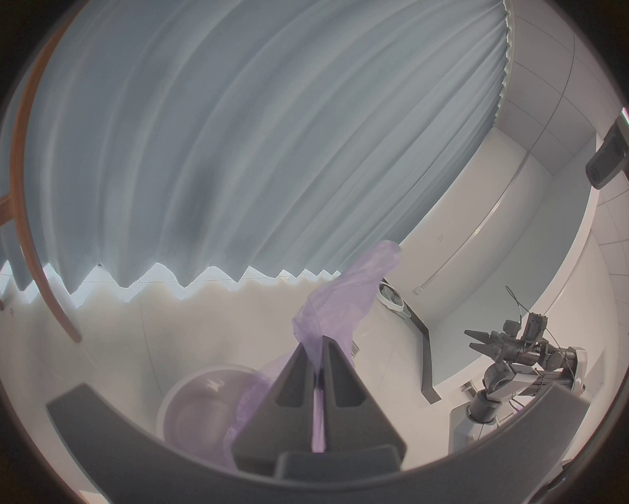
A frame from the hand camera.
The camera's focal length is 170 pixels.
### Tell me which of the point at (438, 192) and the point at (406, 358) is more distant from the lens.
point at (438, 192)

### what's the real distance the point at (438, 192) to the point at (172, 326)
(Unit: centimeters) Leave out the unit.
199.3

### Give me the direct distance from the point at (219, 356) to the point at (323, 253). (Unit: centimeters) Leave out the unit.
68.9

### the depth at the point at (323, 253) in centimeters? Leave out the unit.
93.5

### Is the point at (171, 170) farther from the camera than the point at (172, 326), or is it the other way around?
point at (172, 326)

